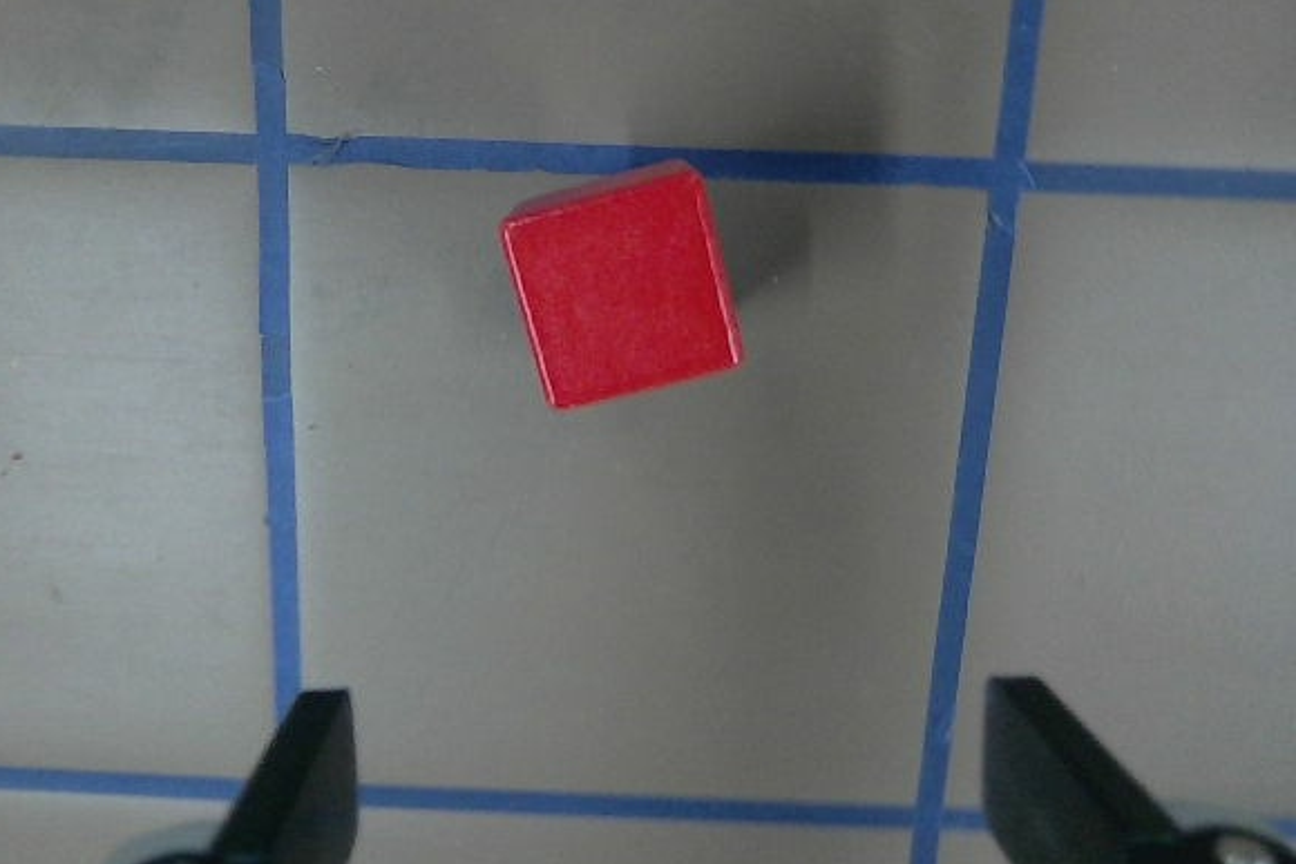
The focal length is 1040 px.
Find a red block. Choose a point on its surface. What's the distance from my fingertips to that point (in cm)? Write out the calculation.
Where the fingertips would meet: pixel (661, 706), depth ≈ 16.0 cm
Red block: pixel (617, 266), depth ≈ 25.1 cm
Ahead = object depth − fingertip depth = 25.1 − 16.0 = 9.1 cm
Right of the fingertips ≈ -0.4 cm
Down from the fingertips ≈ -7.4 cm
Total distance = √(ahead² + right² + down²) = √(9.1² + (-0.4)² + (-7.4)²) = 11.7 cm
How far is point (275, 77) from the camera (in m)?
0.331
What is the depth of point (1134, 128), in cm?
32.9
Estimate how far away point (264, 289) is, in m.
0.347
